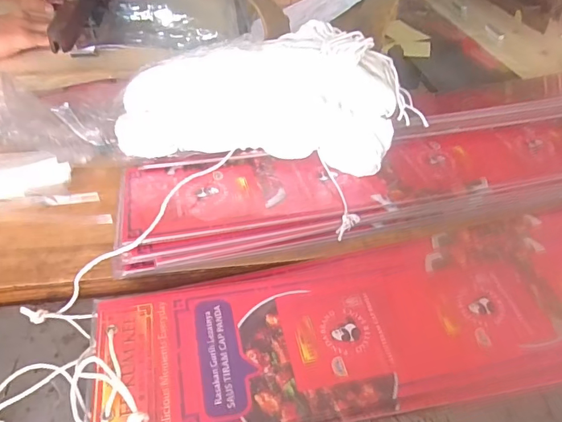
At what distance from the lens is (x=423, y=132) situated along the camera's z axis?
44.0 centimetres

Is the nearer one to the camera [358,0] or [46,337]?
[46,337]

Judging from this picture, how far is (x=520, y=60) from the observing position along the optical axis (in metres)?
0.658

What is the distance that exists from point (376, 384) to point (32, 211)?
12.75 inches

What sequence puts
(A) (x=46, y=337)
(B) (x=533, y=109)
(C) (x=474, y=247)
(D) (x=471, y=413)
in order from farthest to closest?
(B) (x=533, y=109)
(C) (x=474, y=247)
(A) (x=46, y=337)
(D) (x=471, y=413)

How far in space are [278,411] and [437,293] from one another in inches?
5.95

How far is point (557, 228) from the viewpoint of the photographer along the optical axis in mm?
386

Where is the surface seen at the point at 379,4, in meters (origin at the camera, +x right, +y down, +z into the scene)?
(0.131, -0.275, 0.592)

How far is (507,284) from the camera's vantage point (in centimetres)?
35.0

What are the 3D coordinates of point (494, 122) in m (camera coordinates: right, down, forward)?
(0.220, -0.091, 0.458)

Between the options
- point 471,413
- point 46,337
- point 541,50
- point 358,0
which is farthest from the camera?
point 541,50

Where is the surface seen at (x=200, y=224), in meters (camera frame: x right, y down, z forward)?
(-0.062, 0.011, 0.339)

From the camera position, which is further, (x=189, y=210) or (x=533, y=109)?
(x=533, y=109)

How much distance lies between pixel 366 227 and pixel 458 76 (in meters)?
0.358

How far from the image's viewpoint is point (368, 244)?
376mm

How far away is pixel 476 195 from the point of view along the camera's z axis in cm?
39.3

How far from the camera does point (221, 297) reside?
32.8cm

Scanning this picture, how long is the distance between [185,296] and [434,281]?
192 mm

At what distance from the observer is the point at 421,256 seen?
36.3 centimetres

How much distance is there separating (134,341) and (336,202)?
184 mm

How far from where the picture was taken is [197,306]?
12.58 inches

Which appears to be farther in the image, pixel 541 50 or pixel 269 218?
pixel 541 50

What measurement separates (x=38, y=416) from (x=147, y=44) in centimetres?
54.3
